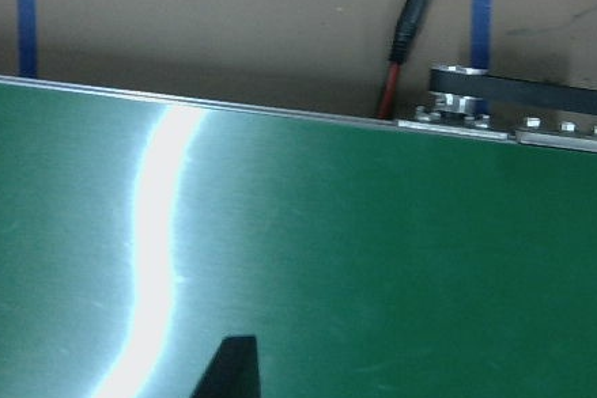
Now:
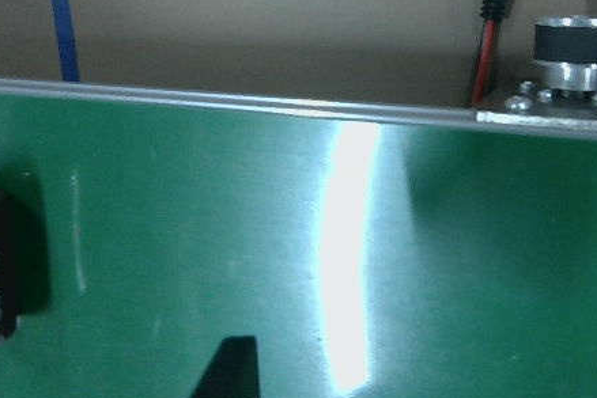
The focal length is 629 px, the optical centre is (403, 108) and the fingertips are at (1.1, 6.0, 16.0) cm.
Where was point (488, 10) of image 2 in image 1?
[395, 56]
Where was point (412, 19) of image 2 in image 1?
[338, 57]
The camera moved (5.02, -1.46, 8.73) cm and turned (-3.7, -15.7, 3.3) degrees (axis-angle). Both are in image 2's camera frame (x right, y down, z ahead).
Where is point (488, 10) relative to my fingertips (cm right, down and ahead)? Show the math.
In image 1: (395, 56)
Lens distortion: small
Without the rotation = (395, 56) rotated by (3.7, 15.7, -3.3) degrees = (567, 8)
Disparity in x = 567 − 488 = 79 px
Pixels from centre = 567 − 403 = 164 px
Depth = (focal length × move right − pixels from centre × move ahead) ÷ disparity = (629 × 5.02 − 164 × 8.73) ÷ 79 = (3157.58 − 1431.72) ÷ 79 = 1725.86 ÷ 79 = 21.8 cm
Right of the camera = (x − centre x) × depth ÷ focal length = (488 − 403) × 21.8 ÷ 629 = 2.9 cm
Down from the camera = (y − centre y) × depth ÷ focal length = (10 − 108) × 21.8 ÷ 629 = -3.4 cm
From the fingertips = (right, down, depth) − fingertips = (2.9, -3.4, 21.8) − (1.1, 6.0, 16.0) = (1.8, -9.4, 5.8) cm
Would closing now pinch that exact spot? no
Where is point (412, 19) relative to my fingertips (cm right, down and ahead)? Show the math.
In image 1: (338, 57)
Lens distortion: small
Without the rotation = (338, 57) rotated by (3.7, 15.7, -3.3) degrees = (508, 14)
Disparity in x = 508 − 412 = 96 px
Pixels from centre = 508 − 403 = 105 px
Depth = (focal length × move right − pixels from centre × move ahead) ÷ disparity = (629 × 5.02 − 105 × 8.73) ÷ 96 = (3157.58 − 916.65) ÷ 96 = 2240.93 ÷ 96 = 23.3 cm
Right of the camera = (x − centre x) × depth ÷ focal length = (412 − 403) × 23.3 ÷ 629 = 0.3 cm
Down from the camera = (y − centre y) × depth ÷ focal length = (19 − 108) × 23.3 ÷ 629 = -3.3 cm
From the fingertips = (right, down, depth) − fingertips = (0.3, -3.3, 23.3) − (1.1, 6.0, 16.0) = (-0.8, -9.3, 7.3) cm
Would closing now pinch that exact spot? no
